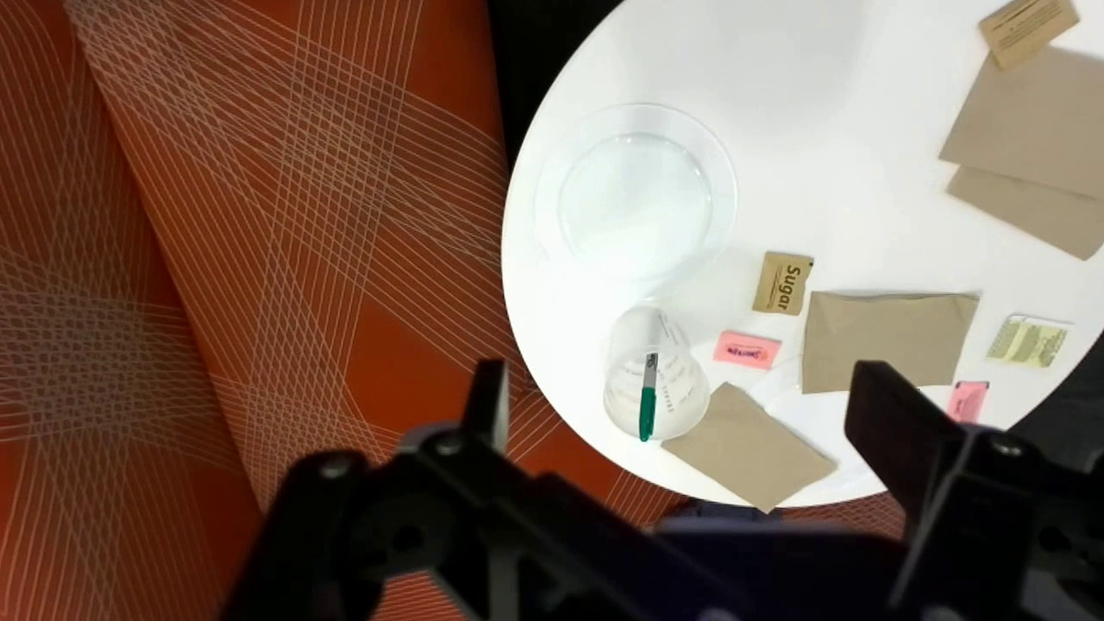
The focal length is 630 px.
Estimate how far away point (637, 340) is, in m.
0.61
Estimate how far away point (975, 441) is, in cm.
11.8
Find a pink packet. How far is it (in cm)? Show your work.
Location: (745, 350)
Opposite edges: (718, 344), (774, 356)
Apparent size = sqrt((774 - 718)^2 + (356 - 344)^2) = 57 px
Physical size ≈ 6.0 cm
Depth = focal length * physical size / apparent size = 630 * 6.0 / 57 = 66.3 cm
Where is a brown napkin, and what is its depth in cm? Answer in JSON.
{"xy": [742, 447], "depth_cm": 69.9}
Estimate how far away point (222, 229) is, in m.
0.89
